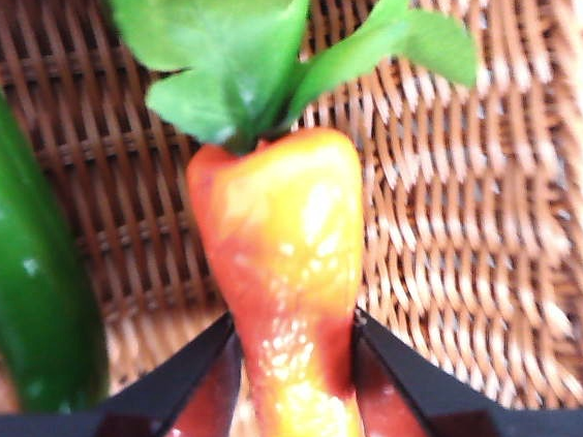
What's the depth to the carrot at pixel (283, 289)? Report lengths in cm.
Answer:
9 cm.
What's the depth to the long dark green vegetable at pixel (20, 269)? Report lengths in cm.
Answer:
10 cm.
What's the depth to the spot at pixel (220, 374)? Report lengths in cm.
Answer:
9 cm.
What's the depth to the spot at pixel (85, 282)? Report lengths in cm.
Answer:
11 cm.
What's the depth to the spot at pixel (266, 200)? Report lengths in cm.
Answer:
9 cm.
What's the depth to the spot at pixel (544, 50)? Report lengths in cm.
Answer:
11 cm.
